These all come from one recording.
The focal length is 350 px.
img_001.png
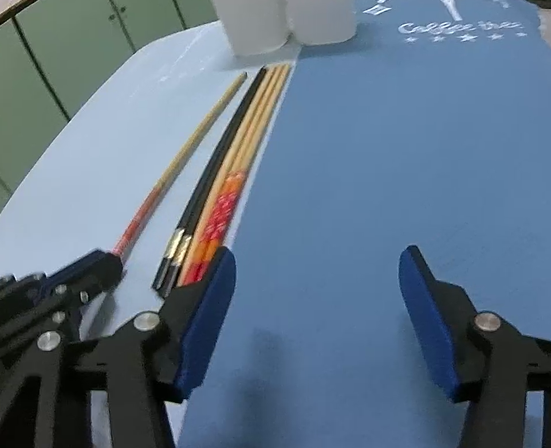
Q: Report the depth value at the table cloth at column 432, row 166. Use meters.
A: about 0.183 m
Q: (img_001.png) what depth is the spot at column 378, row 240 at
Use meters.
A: about 0.166 m
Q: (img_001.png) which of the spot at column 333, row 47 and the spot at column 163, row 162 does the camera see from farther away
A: the spot at column 333, row 47
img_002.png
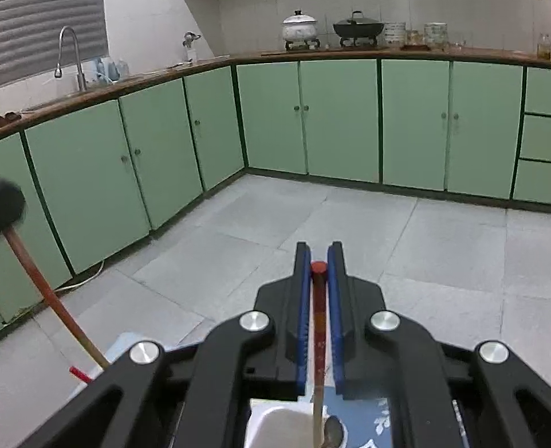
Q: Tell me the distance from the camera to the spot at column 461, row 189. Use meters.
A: about 1.652 m
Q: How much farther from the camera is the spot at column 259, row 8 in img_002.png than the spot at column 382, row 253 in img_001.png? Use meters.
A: 2.116 m
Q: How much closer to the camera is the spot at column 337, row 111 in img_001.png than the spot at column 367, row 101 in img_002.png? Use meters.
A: 1.456 m
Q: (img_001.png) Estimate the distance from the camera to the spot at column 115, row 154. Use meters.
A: about 0.302 m
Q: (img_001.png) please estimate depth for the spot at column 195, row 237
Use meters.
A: about 0.199 m
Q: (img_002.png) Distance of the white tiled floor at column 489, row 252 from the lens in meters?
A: about 1.311 m
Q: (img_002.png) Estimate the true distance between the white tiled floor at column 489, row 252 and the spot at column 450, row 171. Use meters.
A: about 0.520 m
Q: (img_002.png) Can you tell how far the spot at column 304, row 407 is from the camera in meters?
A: about 0.279 m
